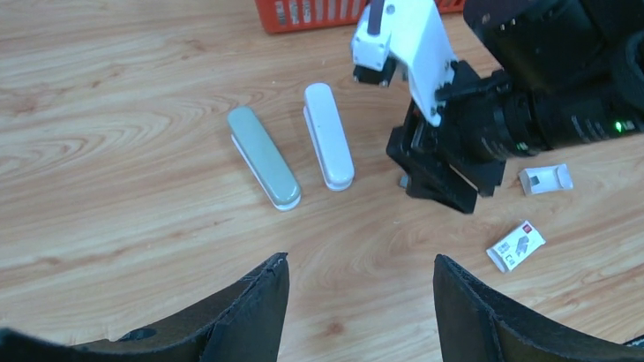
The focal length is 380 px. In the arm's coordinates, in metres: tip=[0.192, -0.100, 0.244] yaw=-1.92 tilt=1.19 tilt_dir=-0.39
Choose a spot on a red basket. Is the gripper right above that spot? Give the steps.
Red basket: at (290, 18)
Spot straight below the gripper: (333, 304)
Error right in the image: about -0.061 m
Error up in the image: about 0.309 m
Image right, in the arm's axes = (cos(yaw), sin(yaw)) = (cos(-1.92), sin(-1.92)) = (-0.342, -0.940)
Image up, in the arm's axes = (-sin(yaw), cos(yaw)) = (0.940, -0.342)
Move = error right * image right + error up * image up = -0.061 * (-0.342, -0.940) + 0.309 * (0.940, -0.342) = (0.311, -0.048) m
New position = tip + move = (0.192, -0.100) + (0.311, -0.048) = (0.503, -0.148) m
Length of the move = sqrt(0.311^2 + (-0.048)^2) = 0.315 m
Lined up (within 0.02 m)? 0.315 >= 0.02, so no
